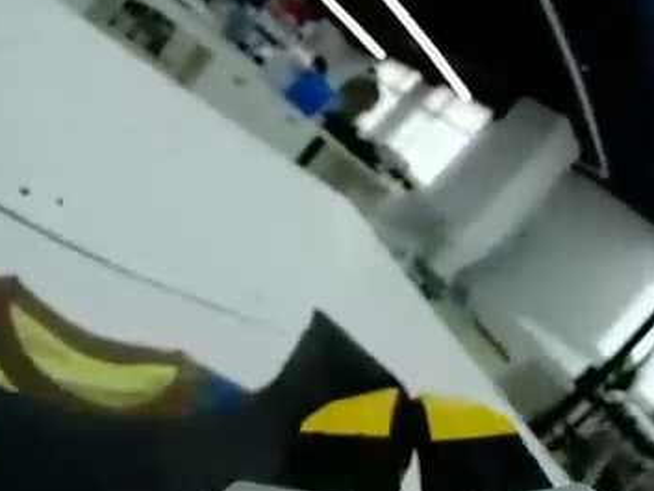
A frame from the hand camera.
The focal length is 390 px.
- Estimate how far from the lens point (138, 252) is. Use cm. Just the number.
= 28.3
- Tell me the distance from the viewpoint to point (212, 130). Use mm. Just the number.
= 678
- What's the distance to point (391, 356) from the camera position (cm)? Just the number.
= 46.0
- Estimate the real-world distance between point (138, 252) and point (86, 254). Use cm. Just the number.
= 5.1
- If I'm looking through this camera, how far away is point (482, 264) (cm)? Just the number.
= 447.1
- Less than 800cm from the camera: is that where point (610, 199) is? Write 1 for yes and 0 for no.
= 1
